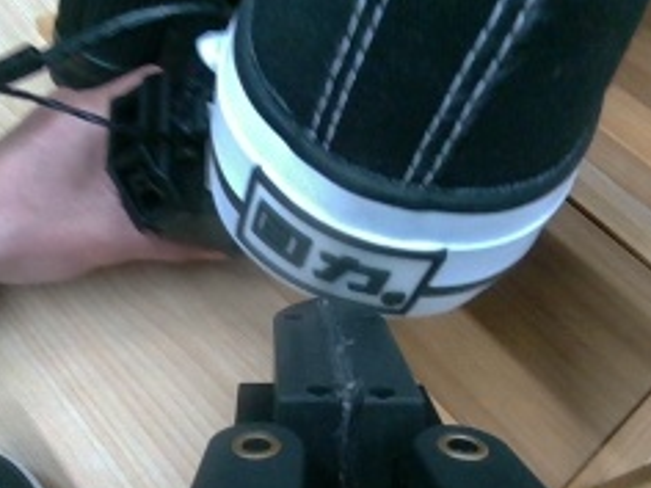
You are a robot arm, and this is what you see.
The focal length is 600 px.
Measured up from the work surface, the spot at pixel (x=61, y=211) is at 77 millimetres.
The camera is 286 millimetres above the work surface.
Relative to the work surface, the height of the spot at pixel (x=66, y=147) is 94 millimetres.
